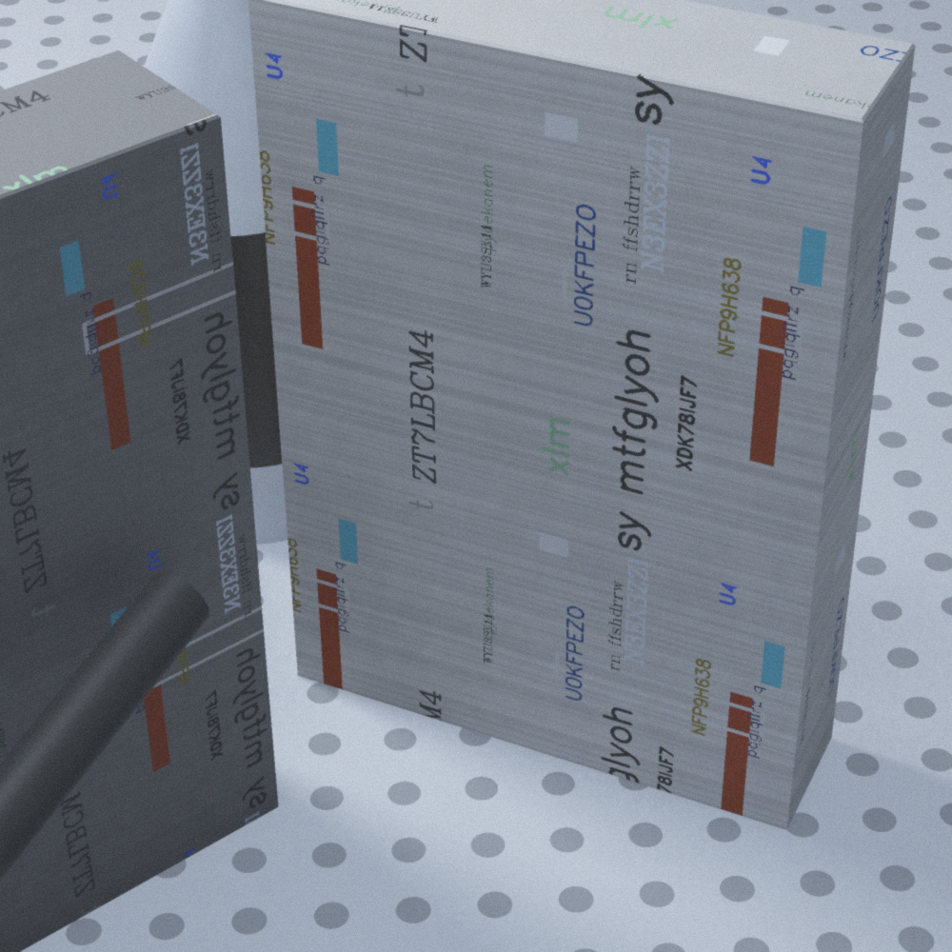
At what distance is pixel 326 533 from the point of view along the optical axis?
2.743 feet

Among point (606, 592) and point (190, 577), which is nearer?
point (190, 577)

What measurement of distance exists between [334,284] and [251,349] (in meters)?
0.136

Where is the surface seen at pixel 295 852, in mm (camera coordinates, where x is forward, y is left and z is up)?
(815, 64, -135)

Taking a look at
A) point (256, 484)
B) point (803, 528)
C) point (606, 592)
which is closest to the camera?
point (803, 528)

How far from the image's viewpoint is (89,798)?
763 mm

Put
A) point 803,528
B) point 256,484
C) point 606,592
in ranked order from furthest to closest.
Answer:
point 256,484, point 606,592, point 803,528

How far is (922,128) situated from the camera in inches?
48.59

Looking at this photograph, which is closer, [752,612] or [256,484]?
[752,612]

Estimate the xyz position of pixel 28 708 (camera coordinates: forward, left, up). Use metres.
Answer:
(0.725, 0.142, -0.074)

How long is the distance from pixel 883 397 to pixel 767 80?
39.1 cm

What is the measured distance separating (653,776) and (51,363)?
0.292 meters

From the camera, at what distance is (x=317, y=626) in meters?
0.867

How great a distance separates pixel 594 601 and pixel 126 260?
0.223 metres

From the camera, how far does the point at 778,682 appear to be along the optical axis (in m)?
0.782

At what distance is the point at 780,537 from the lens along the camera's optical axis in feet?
2.446

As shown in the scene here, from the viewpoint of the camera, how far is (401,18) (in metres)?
0.700

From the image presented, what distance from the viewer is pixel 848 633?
90.7 centimetres

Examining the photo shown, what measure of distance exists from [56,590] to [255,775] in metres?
0.138

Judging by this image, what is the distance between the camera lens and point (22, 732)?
0.728m

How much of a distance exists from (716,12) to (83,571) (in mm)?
262

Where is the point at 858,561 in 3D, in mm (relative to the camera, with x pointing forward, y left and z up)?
(943, -158, -35)
